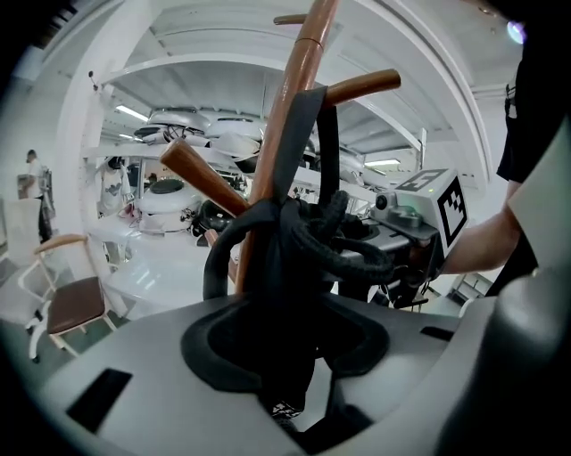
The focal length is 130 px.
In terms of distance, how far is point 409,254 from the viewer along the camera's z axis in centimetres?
11.5

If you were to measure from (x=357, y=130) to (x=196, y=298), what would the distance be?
1.277 metres

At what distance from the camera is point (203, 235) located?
645 millimetres

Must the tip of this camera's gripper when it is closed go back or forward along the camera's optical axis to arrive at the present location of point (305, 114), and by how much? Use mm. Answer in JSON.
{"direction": "back", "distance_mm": 41}

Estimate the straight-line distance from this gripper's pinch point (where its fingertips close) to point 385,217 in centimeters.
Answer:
13.6

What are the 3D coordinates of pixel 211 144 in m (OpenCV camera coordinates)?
(-0.291, -0.318, 0.429)

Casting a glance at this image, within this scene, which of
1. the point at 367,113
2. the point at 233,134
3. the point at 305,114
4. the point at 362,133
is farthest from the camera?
the point at 362,133

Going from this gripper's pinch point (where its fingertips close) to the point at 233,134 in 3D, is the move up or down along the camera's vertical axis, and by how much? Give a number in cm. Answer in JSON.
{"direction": "up", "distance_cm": 35.0}

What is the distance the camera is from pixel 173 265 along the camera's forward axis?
0.446 metres

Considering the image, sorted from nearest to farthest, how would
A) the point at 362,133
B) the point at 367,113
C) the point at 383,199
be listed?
1. the point at 383,199
2. the point at 367,113
3. the point at 362,133

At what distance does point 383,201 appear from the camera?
0.480 feet

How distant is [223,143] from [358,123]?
807mm

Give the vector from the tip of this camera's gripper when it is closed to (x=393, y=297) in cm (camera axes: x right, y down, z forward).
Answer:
(12.7, 3.6, 2.3)

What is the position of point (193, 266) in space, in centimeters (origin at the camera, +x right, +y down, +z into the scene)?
(-38.8, 16.3, 48.2)

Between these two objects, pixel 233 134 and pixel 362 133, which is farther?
pixel 362 133

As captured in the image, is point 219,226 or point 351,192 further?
point 219,226

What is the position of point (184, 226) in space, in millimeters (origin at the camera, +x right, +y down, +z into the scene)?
(-573, -5, 647)

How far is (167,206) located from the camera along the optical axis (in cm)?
54.4

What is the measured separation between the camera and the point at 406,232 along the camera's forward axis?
0.357 ft

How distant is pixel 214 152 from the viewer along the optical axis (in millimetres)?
396

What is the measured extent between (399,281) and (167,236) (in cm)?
89.9

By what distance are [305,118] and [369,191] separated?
647mm

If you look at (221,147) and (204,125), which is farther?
(204,125)

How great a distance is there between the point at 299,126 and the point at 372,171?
3.161 ft

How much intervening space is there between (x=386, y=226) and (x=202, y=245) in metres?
0.710

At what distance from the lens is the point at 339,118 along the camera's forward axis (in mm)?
690

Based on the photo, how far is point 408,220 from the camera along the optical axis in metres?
0.110
